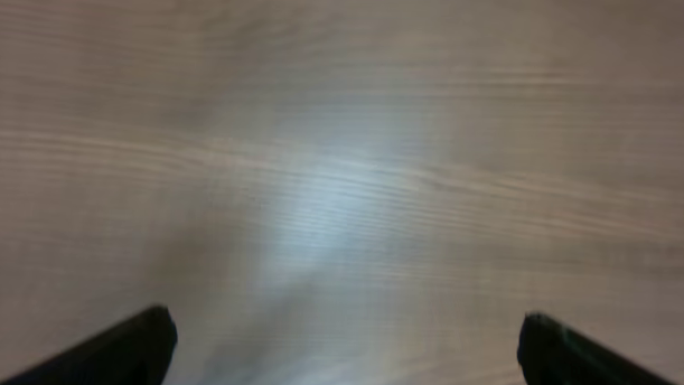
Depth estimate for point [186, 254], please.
Approx. 27 cm.
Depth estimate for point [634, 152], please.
Approx. 37 cm.
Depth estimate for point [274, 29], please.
Approx. 31 cm.
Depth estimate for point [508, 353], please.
Approx. 32 cm.
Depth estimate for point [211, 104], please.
Approx. 29 cm.
